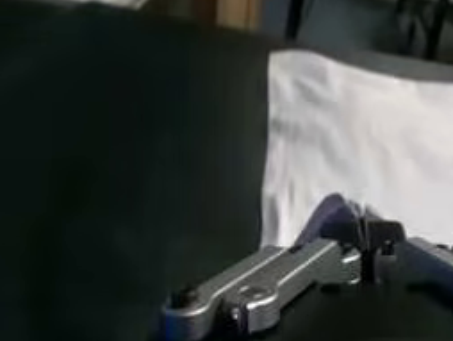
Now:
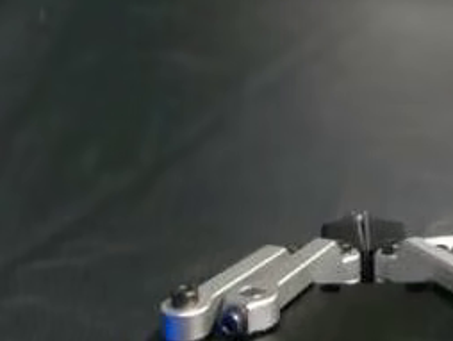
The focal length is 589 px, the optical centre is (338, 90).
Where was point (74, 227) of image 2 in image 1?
[78, 116]
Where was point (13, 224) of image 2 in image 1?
[46, 110]
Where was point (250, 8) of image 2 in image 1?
[197, 52]
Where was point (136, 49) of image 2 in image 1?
[126, 59]
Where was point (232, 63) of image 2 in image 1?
[180, 72]
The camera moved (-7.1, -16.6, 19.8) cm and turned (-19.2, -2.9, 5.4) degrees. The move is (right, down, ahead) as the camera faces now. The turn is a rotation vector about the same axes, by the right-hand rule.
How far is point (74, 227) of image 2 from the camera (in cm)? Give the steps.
In image 1: (78, 116)
Lens distortion: small
Without the rotation = (78, 116) rotated by (19.2, 2.9, -5.4) degrees = (99, -61)
Disparity in y = -61 - 227 = -288 px
Pixels from centre = -61 - 90 = -151 px
Depth = (focal length * move down - pixels from centre * move ahead) / disparity = (589 * (-16.6) - (-151) * 19.8) / (-288) = (-9777.4 - (-2989.8)) / (-288) = -6787.6 / (-288) = 23.6 cm
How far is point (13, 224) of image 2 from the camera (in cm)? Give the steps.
In image 1: (46, 110)
Lens distortion: small
Without the rotation = (46, 110) rotated by (19.2, 2.9, -5.4) degrees = (66, -63)
Disparity in y = -63 - 224 = -287 px
Pixels from centre = -63 - 90 = -153 px
Depth = (focal length * move down - pixels from centre * move ahead) / disparity = (589 * (-16.6) - (-153) * 19.8) / (-287) = (-9777.4 - (-3029.4)) / (-287) = -6748 / (-287) = 23.5 cm
